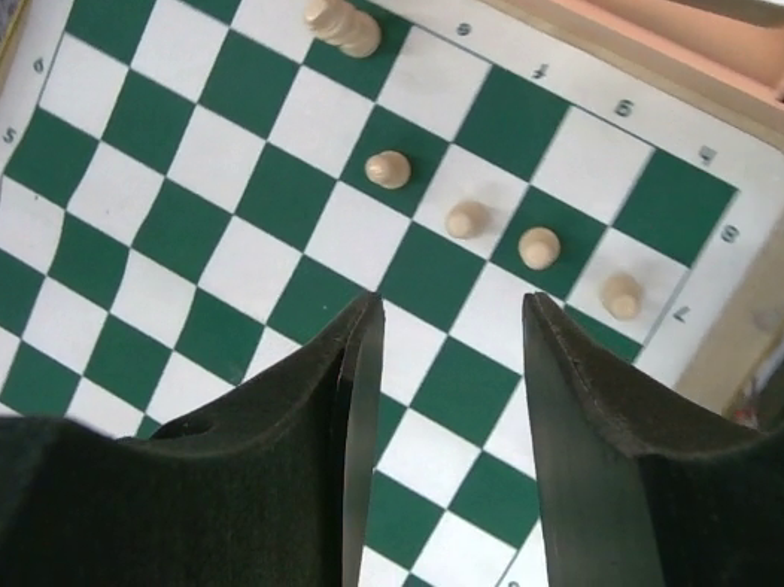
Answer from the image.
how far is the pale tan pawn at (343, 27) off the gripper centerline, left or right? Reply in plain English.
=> The off-center distance of the pale tan pawn at (343, 27) from the gripper centerline is 4.0 cm to the left.
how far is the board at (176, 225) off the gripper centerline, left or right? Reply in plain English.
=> The off-center distance of the board at (176, 225) from the gripper centerline is 12.8 cm to the left.
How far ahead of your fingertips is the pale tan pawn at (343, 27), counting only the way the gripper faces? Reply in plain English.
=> The approach depth from the fingertips to the pale tan pawn at (343, 27) is about 12.5 cm.
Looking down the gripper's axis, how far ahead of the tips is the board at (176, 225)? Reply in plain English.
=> Measured along the approach axis, the fingertips are short of the board at (176, 225) by 10.8 cm.
